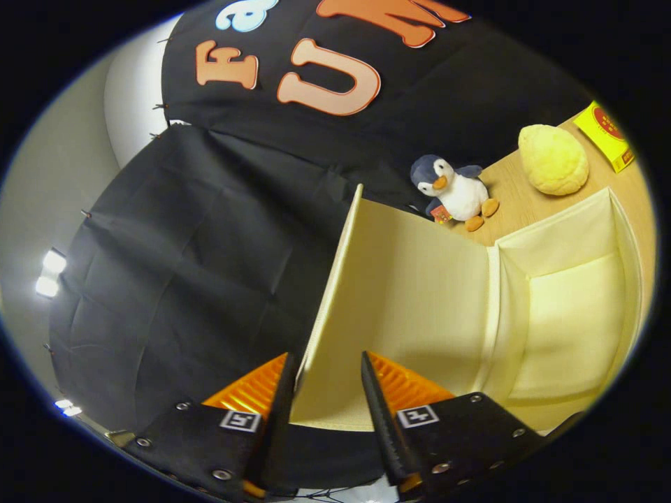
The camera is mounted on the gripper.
est. distance point (342, 155) to point (246, 355) (inches): 37.3
far object point (515, 297) vs point (199, 309): point (199, 309)
camera-to-point (246, 355) distance (inches): 27.7
